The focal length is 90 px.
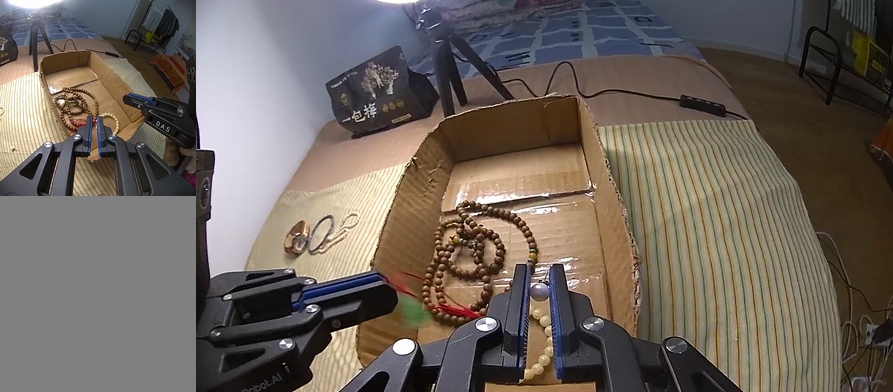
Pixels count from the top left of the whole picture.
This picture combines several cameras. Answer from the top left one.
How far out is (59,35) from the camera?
0.476 metres

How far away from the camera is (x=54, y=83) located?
0.762 feet

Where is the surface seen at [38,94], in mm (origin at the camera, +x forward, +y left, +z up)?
(207, 156, 8)

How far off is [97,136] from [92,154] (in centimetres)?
4.3

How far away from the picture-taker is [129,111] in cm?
23.7

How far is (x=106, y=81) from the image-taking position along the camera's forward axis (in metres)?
0.272

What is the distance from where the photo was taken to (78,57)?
273 mm

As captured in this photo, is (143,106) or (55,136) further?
(55,136)

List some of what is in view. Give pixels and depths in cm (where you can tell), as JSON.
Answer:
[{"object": "ring-light tripod", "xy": [35, 37]}, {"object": "small pearl stud", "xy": [13, 148]}, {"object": "cream bead bracelet", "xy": [115, 120]}, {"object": "box", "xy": [108, 72], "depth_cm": 25.7}]

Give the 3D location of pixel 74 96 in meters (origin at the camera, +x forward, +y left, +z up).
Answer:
(0.221, 0.057, 0.003)

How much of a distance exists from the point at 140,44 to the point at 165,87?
1.420m

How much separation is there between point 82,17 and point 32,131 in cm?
170.2

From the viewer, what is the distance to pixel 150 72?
125.5 cm

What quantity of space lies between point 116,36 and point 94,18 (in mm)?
695

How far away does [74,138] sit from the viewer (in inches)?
3.04

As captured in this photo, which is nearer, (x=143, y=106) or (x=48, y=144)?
(x=48, y=144)

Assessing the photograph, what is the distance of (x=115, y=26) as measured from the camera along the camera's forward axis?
4.824 ft

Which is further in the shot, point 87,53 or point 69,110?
point 87,53
